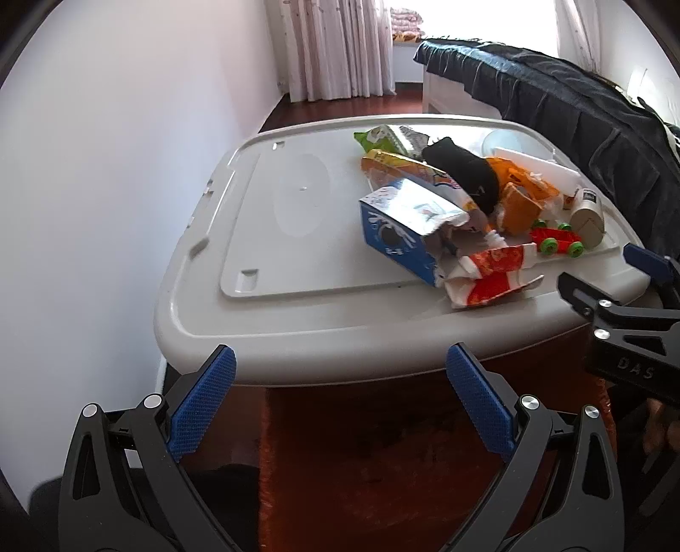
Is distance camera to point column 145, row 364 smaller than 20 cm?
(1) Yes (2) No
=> (2)
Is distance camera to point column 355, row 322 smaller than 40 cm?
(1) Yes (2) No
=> (1)
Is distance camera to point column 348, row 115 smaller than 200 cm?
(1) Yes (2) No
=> (1)
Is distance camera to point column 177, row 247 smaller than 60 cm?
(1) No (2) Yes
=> (2)
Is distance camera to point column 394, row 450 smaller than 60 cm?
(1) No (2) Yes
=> (2)
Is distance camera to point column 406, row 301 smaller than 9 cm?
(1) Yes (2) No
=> (2)
